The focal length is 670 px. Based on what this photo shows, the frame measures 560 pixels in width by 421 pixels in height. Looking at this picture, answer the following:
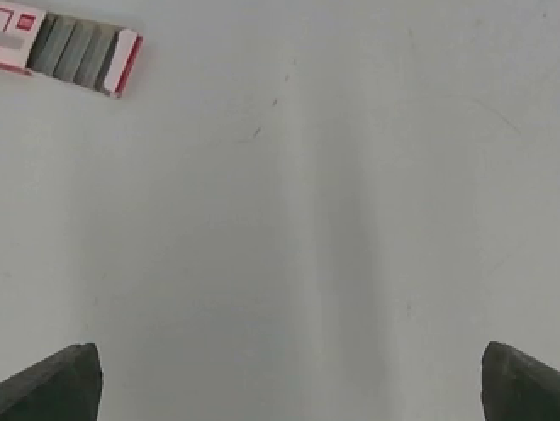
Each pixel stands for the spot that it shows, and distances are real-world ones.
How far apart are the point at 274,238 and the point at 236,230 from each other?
0.070ft

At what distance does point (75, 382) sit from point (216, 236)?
0.761ft

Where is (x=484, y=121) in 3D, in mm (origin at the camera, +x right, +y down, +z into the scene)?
(108, -46, 354)

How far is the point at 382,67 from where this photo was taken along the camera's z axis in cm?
37.2

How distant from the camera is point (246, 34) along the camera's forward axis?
1.284 ft

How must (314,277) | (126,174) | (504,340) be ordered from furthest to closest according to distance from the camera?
(126,174) → (314,277) → (504,340)

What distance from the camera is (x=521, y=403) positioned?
0.390ft

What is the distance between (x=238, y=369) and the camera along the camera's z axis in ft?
1.118

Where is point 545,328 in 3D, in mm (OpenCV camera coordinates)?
(131, 58, 320)

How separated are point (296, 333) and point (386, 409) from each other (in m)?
0.060

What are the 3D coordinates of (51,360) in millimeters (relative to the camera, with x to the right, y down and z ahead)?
(-45, 30, 129)

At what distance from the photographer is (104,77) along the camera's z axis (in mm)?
393

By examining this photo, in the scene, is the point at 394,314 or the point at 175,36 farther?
the point at 175,36

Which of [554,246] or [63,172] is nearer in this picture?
[554,246]

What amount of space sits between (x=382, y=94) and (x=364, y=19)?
0.151ft

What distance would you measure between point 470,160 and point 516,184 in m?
0.026

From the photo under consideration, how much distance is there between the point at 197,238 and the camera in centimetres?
36.4

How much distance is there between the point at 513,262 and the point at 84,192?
0.781ft

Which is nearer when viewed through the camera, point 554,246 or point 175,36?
point 554,246

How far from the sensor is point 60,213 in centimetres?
38.4

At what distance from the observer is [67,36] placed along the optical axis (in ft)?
1.323

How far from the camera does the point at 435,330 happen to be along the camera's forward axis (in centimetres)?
32.9

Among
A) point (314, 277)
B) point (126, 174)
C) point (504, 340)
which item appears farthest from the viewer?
point (126, 174)
